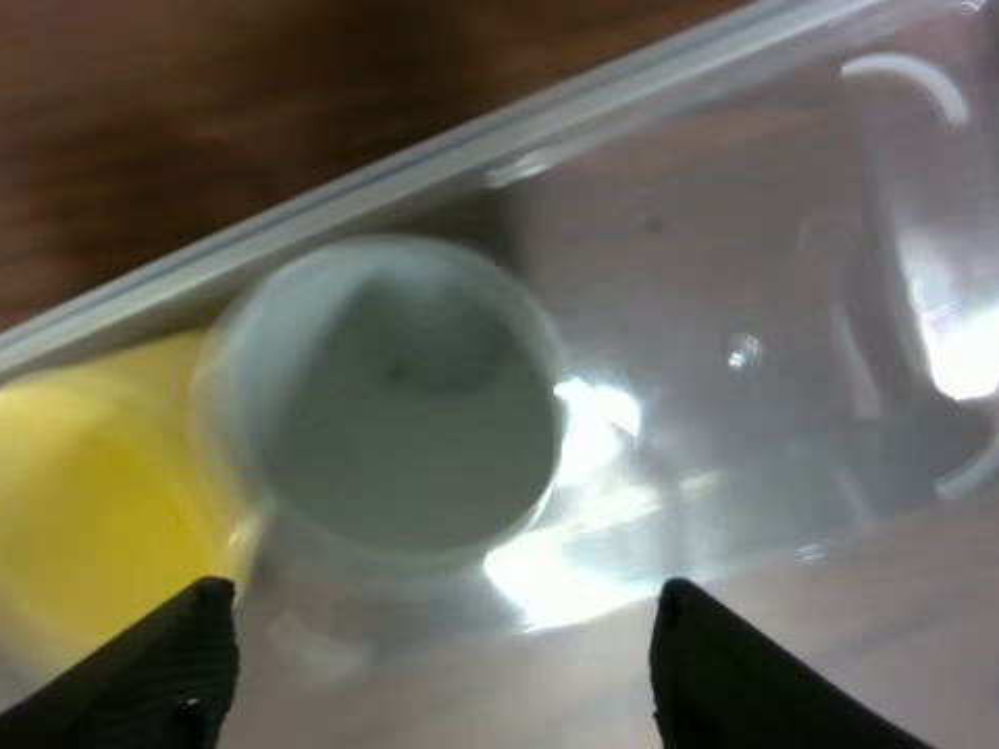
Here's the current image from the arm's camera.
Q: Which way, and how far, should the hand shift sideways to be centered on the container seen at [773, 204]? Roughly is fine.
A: 11 cm to the right
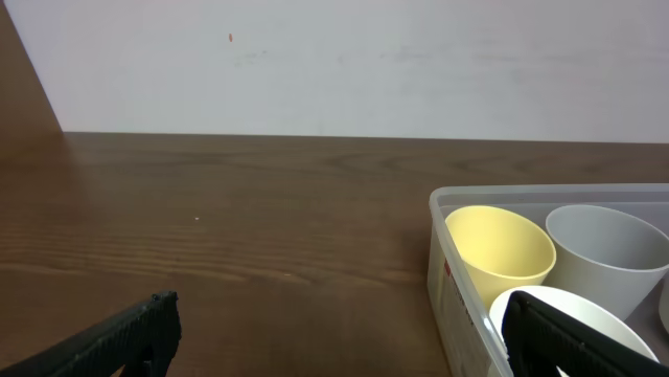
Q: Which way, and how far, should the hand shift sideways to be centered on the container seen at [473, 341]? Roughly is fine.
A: 7 cm to the right
